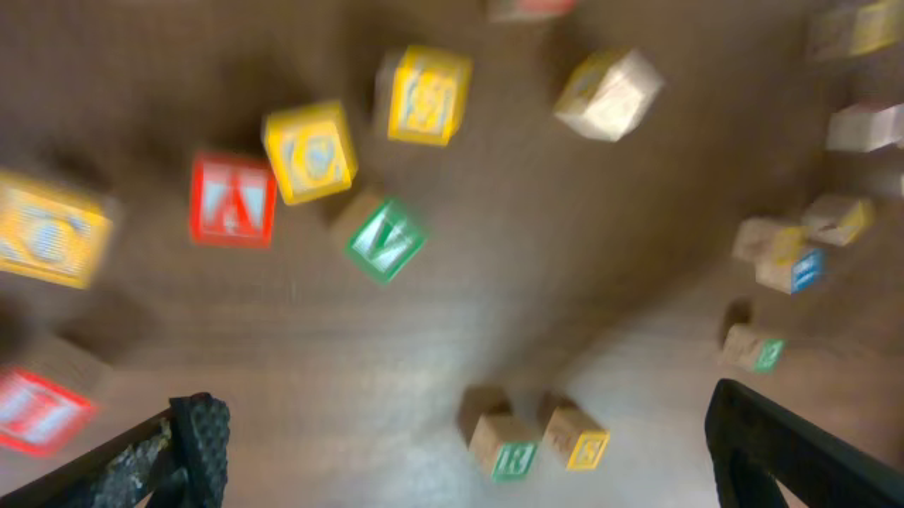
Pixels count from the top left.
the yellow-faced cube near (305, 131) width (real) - 0.033 m
